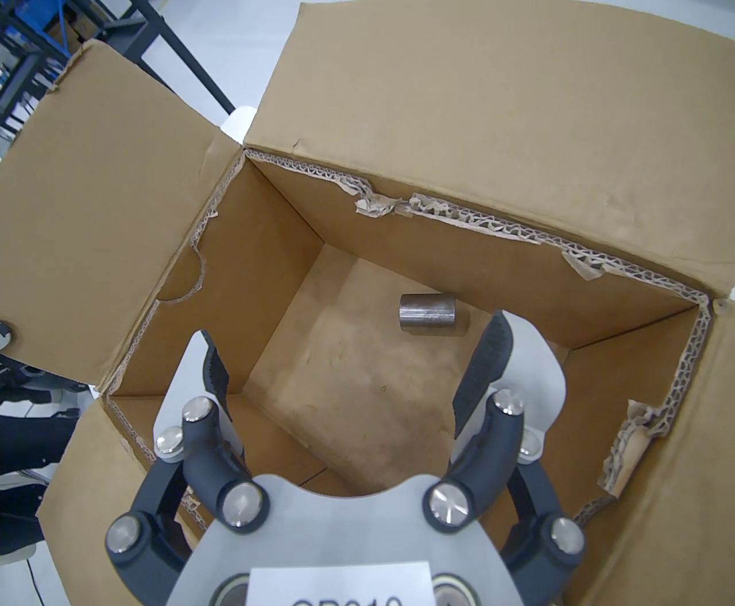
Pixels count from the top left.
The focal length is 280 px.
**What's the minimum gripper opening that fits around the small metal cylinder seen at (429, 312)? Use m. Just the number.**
0.052

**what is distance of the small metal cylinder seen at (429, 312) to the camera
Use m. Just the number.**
0.259

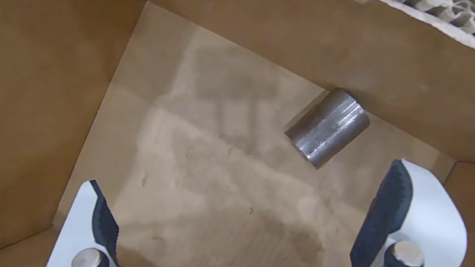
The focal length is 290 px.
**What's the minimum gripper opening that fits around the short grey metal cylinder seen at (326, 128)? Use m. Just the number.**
0.056

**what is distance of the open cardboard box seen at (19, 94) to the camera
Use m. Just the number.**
0.162

